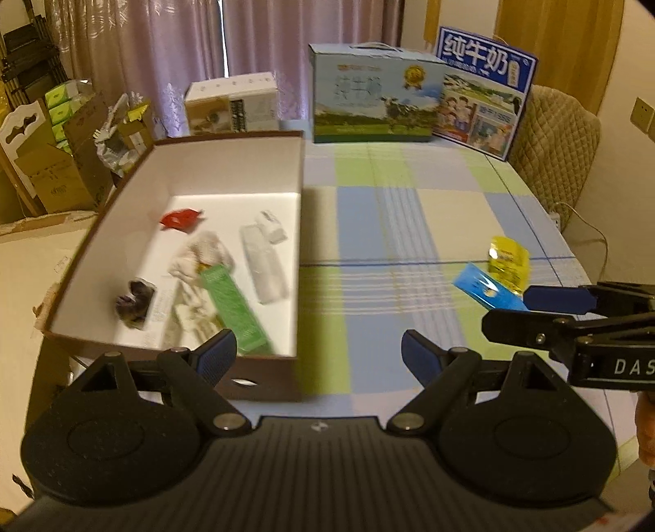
- How far is point (113,100) away from point (242,151)?
[A] 1.493 m
[B] 0.769 m
- [A] 1.493 m
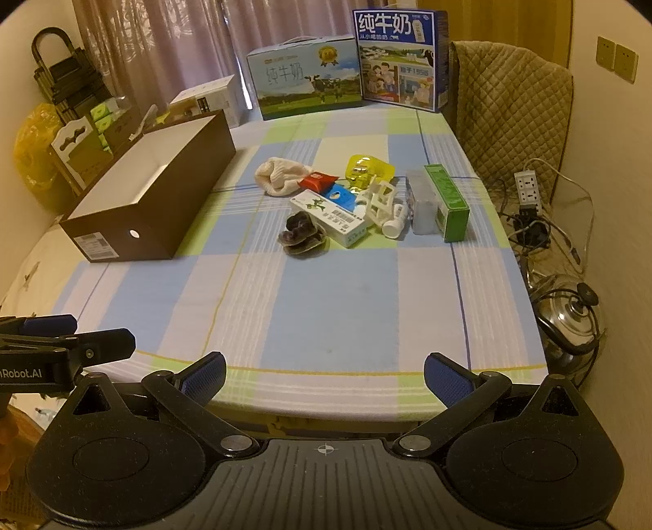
- How far is point (383,315) away from point (505,372)?
[A] 0.226 m
[B] 0.151 m
- [B] 0.151 m
